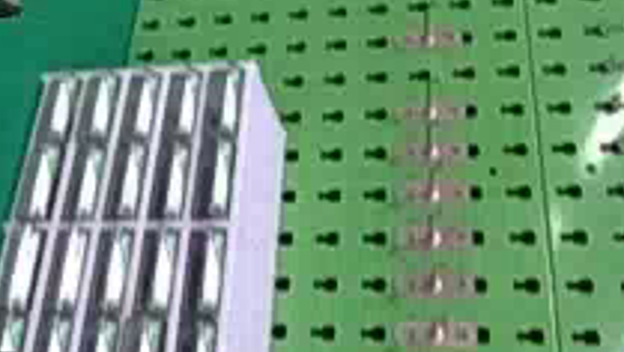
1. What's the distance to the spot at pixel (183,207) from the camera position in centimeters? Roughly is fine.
56
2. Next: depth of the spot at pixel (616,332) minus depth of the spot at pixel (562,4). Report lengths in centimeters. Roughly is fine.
-16
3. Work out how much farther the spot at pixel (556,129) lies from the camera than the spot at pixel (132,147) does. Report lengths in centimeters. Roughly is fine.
11
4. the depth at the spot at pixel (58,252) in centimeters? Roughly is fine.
56
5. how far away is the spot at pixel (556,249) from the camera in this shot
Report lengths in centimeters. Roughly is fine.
64
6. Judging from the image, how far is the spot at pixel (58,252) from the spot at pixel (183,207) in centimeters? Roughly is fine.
12
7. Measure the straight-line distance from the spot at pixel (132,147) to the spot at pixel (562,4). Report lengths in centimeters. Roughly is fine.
52
